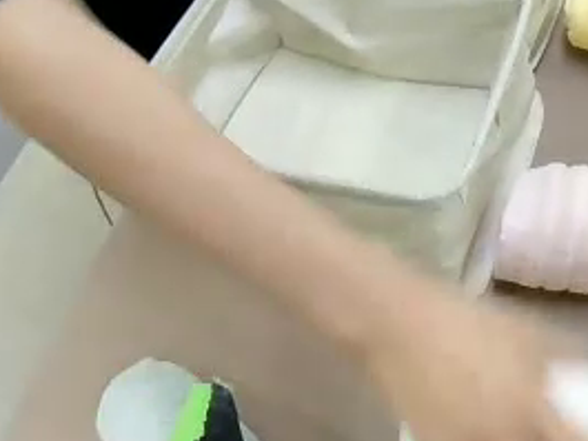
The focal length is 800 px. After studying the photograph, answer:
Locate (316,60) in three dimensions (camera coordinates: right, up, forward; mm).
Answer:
(19, 150, 748)

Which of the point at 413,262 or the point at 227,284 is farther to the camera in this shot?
the point at 227,284

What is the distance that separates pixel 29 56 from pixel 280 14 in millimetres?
309

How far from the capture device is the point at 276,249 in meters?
0.423

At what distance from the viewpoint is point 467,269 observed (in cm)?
58.1

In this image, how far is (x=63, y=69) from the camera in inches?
17.57

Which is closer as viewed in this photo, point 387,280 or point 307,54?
point 387,280

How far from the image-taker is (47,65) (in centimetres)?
44.7

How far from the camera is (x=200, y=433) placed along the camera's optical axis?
13.1 centimetres

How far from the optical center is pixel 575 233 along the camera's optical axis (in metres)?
0.523

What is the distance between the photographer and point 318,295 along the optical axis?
16.48 inches

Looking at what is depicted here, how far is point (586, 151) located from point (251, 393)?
33.7cm

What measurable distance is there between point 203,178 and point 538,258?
0.245 meters

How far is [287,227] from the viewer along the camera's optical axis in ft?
1.387

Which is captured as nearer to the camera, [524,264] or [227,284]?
[524,264]

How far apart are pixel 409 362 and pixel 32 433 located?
363 mm

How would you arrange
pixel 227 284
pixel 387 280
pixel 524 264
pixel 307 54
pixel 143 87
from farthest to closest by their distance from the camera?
pixel 307 54 → pixel 227 284 → pixel 524 264 → pixel 143 87 → pixel 387 280

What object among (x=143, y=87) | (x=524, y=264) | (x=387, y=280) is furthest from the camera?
(x=524, y=264)

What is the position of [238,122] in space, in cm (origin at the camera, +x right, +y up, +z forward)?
(-5.2, 8.8, 73.0)

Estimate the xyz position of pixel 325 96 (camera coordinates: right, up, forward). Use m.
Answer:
(0.027, 0.113, 0.724)

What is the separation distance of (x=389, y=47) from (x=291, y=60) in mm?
110

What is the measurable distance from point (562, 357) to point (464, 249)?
10.8 cm

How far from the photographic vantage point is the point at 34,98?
0.451m
